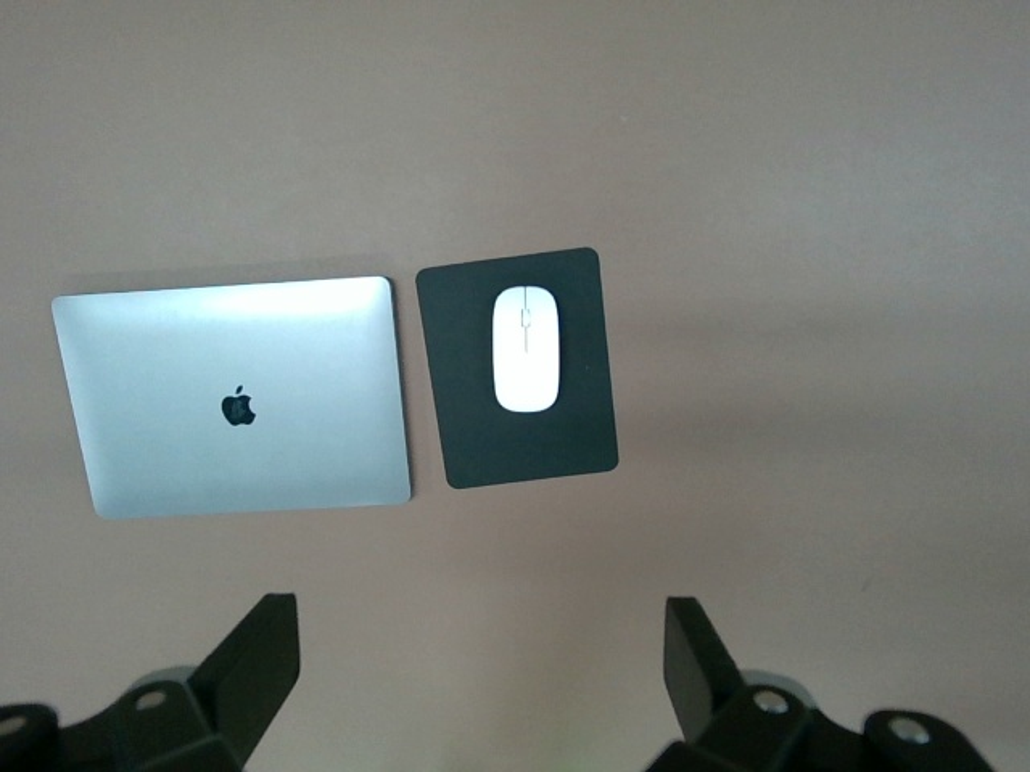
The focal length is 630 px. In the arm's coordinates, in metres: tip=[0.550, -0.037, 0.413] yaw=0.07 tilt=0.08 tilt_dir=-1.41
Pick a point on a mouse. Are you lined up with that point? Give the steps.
Mouse: at (527, 365)
Where the gripper would land: (505, 389)
Error right in the image ≈ 0.020 m
Error up in the image ≈ 0.022 m
Image right, in the arm's axes = (cos(yaw), sin(yaw)) = (cos(0.07), sin(0.07)) = (0.998, 0.070)
Image up, in the arm's axes = (-sin(yaw), cos(yaw)) = (-0.070, 0.998)
Move = error right * image right + error up * image up = 0.020 * (0.998, 0.070) + 0.022 * (-0.070, 0.998) = (0.018, 0.023) m
New position = tip + move = (0.550, -0.037) + (0.018, 0.023) = (0.568, -0.014) m
Length of the move = sqrt(0.018^2 + 0.023^2) = 0.029 m
Lined up (within 0.02 m)? 0.029 >= 0.02, so no
